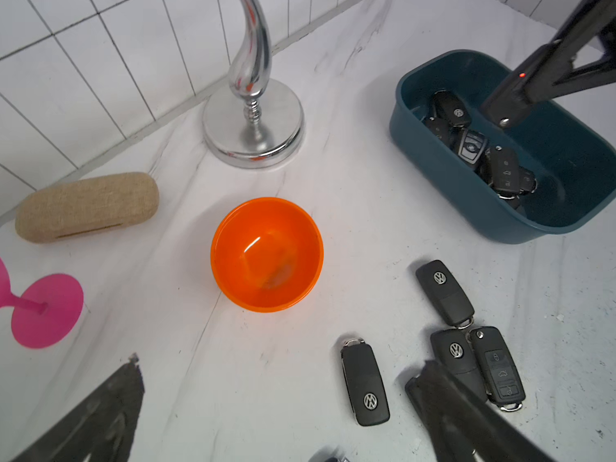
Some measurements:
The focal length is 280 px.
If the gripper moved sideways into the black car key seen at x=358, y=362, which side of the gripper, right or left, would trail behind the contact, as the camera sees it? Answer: left
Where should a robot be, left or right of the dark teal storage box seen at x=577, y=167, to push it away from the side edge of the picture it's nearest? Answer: right
